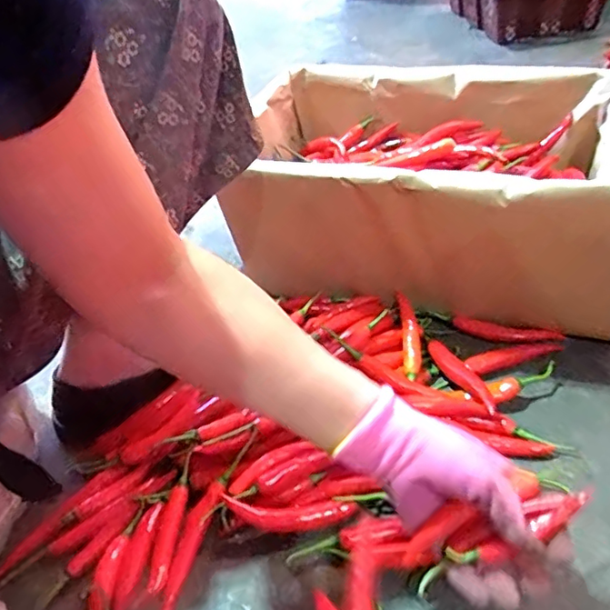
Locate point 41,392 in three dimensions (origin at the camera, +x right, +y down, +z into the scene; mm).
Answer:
(-269, 89, 592)

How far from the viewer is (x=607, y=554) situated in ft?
1.53

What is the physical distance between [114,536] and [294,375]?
263 millimetres

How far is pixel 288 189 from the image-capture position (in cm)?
63.3

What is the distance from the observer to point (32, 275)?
15.77 inches

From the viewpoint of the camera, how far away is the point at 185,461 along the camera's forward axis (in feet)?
1.84

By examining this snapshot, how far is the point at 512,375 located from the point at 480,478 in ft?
0.80

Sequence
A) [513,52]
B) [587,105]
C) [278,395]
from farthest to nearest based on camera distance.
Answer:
[513,52]
[587,105]
[278,395]

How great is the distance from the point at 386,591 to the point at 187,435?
9.00 inches

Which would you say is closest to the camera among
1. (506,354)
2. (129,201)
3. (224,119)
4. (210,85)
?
(129,201)

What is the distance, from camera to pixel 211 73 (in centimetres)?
43.7

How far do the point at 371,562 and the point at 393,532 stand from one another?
0.03m

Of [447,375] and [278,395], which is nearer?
[278,395]

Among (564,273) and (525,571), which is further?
(564,273)

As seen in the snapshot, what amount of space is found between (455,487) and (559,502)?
0.08m

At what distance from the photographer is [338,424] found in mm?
391

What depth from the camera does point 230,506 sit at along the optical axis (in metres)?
0.51

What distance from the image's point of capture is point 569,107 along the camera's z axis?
2.340 ft

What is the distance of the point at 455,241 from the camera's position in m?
0.61

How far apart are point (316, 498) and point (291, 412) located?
6.56 inches

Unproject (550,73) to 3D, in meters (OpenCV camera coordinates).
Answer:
(0.327, -0.309, 0.728)

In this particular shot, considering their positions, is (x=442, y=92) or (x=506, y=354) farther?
(x=442, y=92)

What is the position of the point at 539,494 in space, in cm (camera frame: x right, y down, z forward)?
(17.0, 13.7, 40.6)
